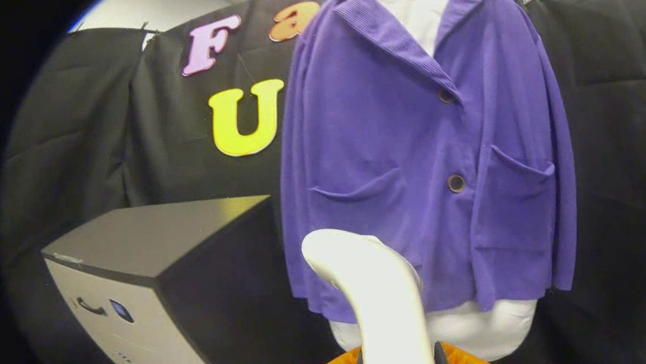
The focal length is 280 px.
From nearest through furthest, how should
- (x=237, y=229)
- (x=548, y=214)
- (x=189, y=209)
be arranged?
1. (x=548, y=214)
2. (x=237, y=229)
3. (x=189, y=209)

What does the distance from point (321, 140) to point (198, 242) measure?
0.21m

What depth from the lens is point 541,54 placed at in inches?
10.58

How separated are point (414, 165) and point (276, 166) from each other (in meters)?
0.71

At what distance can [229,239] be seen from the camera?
36.3 cm

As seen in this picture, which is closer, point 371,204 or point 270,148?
point 371,204

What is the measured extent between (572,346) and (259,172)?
126.4 centimetres

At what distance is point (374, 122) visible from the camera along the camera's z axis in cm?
34.8

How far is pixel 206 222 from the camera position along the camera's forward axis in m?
0.38

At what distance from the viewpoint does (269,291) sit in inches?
17.37

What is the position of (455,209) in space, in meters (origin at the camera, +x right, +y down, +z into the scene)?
(0.156, 0.034, 0.303)

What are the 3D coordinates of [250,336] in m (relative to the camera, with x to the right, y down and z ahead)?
(-0.121, 0.242, 0.342)

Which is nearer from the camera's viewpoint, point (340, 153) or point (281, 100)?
point (340, 153)

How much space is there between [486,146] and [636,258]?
1.892 feet

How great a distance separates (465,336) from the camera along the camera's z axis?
1.004 feet

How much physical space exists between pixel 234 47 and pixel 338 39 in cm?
83.5

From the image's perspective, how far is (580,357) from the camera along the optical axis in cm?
40.1

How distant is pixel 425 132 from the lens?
0.32m

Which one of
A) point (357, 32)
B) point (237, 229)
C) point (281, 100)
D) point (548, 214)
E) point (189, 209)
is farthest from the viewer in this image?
point (281, 100)

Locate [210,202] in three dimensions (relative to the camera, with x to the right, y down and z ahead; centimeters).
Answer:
(-21.9, 3.5, 51.2)

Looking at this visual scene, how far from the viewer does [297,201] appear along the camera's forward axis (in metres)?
0.41

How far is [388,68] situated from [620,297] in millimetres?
803

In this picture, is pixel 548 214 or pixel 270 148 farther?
pixel 270 148
